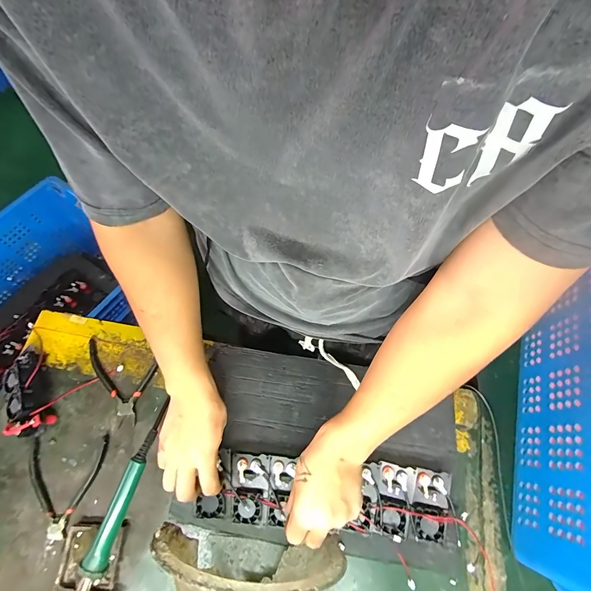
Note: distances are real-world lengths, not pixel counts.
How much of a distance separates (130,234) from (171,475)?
302 millimetres

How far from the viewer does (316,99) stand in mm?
214

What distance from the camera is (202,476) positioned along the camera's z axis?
41.5 centimetres

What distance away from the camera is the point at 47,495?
0.480m

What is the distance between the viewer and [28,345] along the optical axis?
21.69 inches

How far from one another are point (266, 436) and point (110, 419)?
244 millimetres

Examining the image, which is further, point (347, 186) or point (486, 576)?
point (486, 576)

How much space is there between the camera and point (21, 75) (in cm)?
21.2

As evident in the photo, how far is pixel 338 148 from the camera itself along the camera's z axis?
0.238 metres

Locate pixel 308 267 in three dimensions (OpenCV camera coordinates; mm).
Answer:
(12, -27, 324)

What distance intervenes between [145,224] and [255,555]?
0.455 m

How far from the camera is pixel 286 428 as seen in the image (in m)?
0.522

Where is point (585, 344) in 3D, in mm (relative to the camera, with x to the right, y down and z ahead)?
(375, 63, 436)

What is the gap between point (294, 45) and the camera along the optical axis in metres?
0.172

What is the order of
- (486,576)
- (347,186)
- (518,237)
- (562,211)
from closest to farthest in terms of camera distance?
1. (562,211)
2. (518,237)
3. (347,186)
4. (486,576)

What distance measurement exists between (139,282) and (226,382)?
25.4 cm

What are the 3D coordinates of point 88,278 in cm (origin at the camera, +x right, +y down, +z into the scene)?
(-52.6, -4.2, 85.7)

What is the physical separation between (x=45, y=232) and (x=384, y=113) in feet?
3.401

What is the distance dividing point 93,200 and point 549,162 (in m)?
0.343

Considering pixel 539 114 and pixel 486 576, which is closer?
pixel 539 114

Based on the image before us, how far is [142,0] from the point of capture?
0.572 ft

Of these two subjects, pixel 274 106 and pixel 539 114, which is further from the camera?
pixel 274 106

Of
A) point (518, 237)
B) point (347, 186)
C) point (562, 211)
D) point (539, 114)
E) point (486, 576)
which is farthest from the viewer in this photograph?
point (486, 576)
